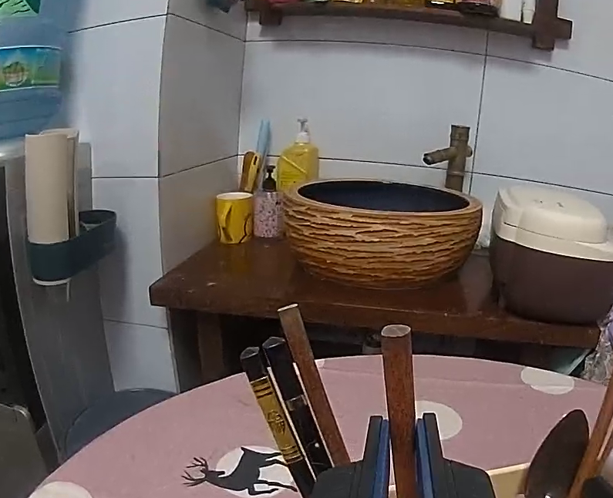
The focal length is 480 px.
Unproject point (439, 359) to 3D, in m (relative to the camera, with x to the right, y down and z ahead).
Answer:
(0.170, 0.142, 0.578)

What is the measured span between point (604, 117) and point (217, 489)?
1.16m

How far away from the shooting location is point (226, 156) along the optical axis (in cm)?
113.5

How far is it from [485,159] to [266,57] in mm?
604

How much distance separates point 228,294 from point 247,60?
0.66 m

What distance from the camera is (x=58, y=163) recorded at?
64.0 cm

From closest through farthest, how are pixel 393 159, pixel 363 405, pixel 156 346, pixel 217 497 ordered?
pixel 217 497 < pixel 363 405 < pixel 156 346 < pixel 393 159

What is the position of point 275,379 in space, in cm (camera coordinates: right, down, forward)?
(-1.1, 4.1, 14.8)

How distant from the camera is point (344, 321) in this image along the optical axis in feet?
2.48

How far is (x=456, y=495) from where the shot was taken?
0.267 ft

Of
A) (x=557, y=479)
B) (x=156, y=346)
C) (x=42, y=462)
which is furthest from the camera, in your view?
(x=156, y=346)

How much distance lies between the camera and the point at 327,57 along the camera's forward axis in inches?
43.41

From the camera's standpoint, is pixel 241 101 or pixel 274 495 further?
pixel 241 101

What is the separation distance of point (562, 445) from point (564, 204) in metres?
0.63

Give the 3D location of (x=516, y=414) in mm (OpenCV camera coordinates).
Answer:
(226, 180, 458)

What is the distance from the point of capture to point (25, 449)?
2.374ft

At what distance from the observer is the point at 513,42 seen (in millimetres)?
993

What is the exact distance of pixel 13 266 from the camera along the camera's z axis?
66.1 centimetres

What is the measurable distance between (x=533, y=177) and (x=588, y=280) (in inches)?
20.06

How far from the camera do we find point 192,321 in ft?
3.18

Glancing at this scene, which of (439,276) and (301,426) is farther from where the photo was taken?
(439,276)

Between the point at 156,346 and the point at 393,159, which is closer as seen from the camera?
the point at 156,346

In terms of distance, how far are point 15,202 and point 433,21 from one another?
94.2cm
